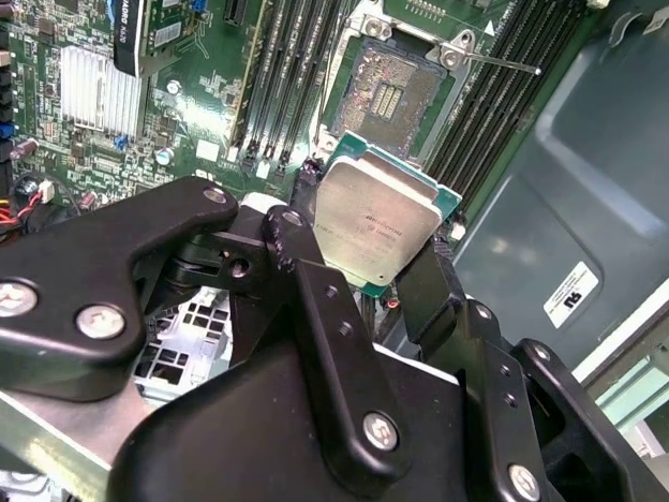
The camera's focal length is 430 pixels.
> How much extra depth does point 472,264 have over point 495,78 in centimetres?
4.4
> How much extra depth does point 100,161 have over point 459,25 in centimetres?
4.6
> How much extra depth does point 271,185 have over point 606,118 in centimetres?
7.7
> From the camera, how far is point 216,146 in centimetres?
27.0
> Taking depth into account, what's the distance between point 100,161 and point 271,185 in centimetres?
11.2
> Can you measure point 495,78 to point 606,118 in centimetres?
6.4
